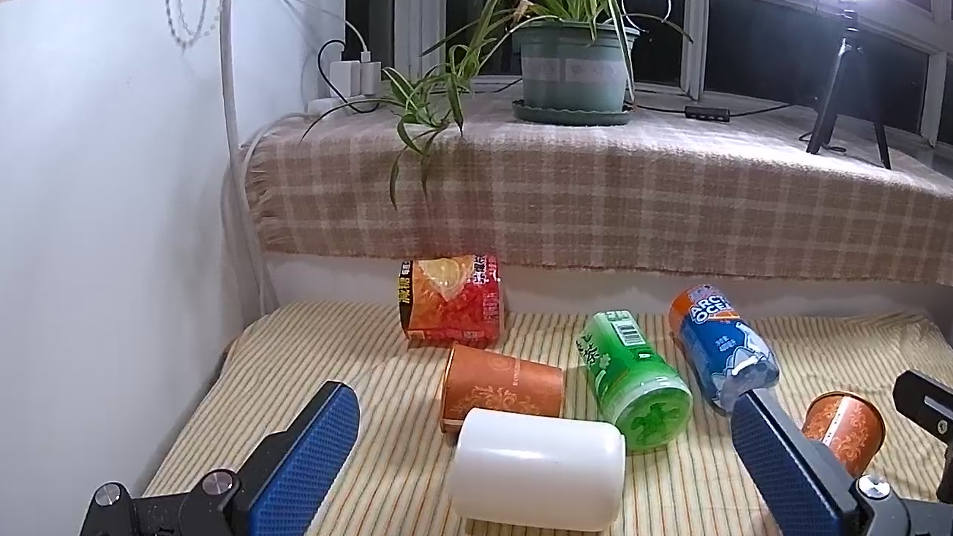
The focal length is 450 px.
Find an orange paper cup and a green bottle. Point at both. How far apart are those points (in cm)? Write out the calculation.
Orange paper cup: at (501, 390), depth ≈ 30.8 cm
Green bottle: at (630, 379), depth ≈ 31.1 cm
Offset across the image ≈ 9.2 cm
Depth offset = 31.1 − 30.8 = 0.3 cm
Distance = √(offset across the image² + depth offset²) = √(9.2² + 0.3²) = 9.2 cm
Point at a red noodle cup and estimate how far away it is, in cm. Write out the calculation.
Location: (451, 308)
Opposite edges: (398, 301), (504, 301)
Span in pixels = 504 − 398 = 106 px
Real span ≈ 9.8 cm
Distance from the camera = focal length × real span / span in pixels = 450 × 9.8 / 106 = 41.6 cm
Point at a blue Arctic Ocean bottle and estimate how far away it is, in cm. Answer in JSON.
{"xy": [722, 354], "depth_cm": 34.6}
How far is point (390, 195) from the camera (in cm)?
43.4
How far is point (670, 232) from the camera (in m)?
0.443
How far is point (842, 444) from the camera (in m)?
0.237
